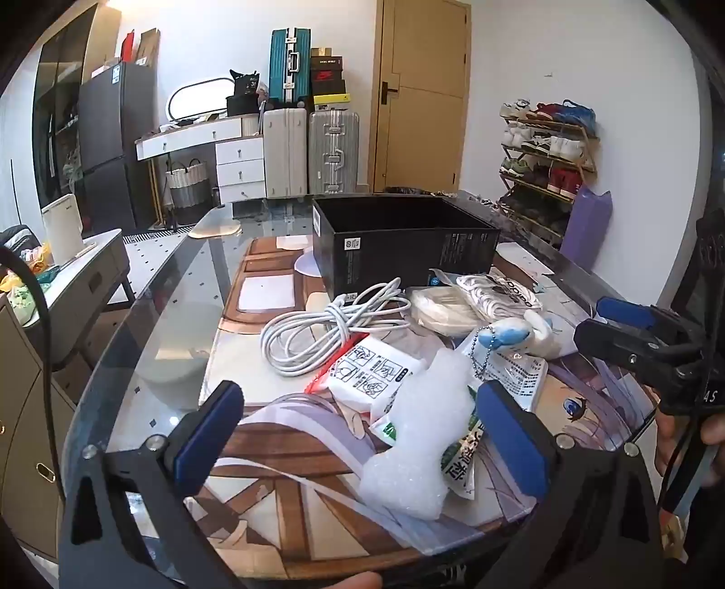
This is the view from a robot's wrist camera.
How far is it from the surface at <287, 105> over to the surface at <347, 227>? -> 175.6 centimetres
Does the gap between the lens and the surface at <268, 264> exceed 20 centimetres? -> Yes
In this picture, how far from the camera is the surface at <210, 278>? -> 29.6 centimetres
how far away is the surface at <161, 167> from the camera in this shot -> 162.4 centimetres
